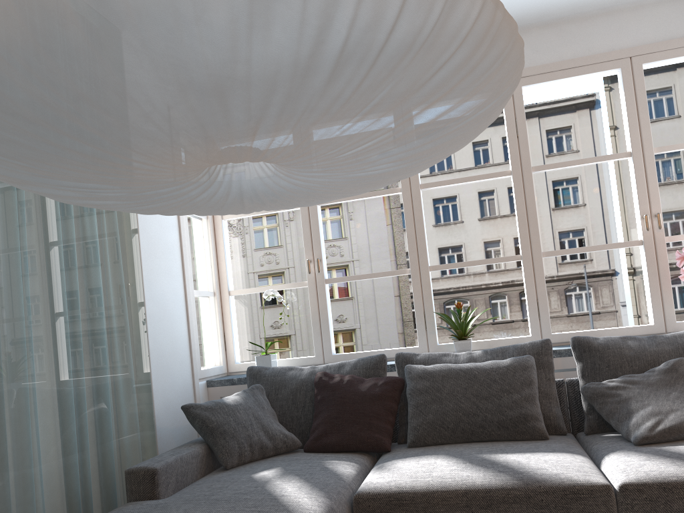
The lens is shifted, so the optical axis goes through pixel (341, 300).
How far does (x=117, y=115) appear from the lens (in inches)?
42.7

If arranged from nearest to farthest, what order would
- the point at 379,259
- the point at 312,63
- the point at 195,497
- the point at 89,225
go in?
the point at 312,63, the point at 195,497, the point at 89,225, the point at 379,259

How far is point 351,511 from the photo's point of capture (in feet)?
7.58

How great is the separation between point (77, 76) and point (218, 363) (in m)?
20.8

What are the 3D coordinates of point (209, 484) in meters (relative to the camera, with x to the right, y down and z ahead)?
(-0.57, 0.79, 2.53)

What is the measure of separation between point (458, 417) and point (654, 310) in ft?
4.90

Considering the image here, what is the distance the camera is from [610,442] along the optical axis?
8.45 feet

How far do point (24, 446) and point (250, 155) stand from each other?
1.61m

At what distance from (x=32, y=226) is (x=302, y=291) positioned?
6087 cm

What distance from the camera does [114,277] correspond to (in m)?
2.91

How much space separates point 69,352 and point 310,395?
48.4 inches

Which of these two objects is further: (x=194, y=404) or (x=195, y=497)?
(x=194, y=404)

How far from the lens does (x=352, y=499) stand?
7.77 ft

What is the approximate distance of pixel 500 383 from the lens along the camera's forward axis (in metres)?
2.86

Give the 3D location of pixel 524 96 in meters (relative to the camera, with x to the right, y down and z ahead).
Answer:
(8.10, -9.10, 26.28)

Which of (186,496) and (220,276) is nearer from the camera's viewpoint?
(186,496)

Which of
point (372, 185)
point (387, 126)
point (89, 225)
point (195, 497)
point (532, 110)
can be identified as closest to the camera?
point (387, 126)

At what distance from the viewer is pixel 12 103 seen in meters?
1.06

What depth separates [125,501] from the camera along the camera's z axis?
2.80 metres

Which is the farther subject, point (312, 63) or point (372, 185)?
point (372, 185)

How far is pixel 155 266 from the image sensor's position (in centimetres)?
331

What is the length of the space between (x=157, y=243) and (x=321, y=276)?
42.7 inches

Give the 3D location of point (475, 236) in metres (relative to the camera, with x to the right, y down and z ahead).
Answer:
(13.03, -6.27, 57.75)
